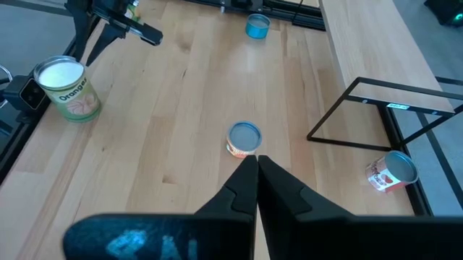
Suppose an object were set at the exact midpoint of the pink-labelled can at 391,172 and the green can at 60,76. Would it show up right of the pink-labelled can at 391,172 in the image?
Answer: no
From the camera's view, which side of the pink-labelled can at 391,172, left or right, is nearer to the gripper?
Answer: left
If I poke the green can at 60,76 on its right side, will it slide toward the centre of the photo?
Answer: no
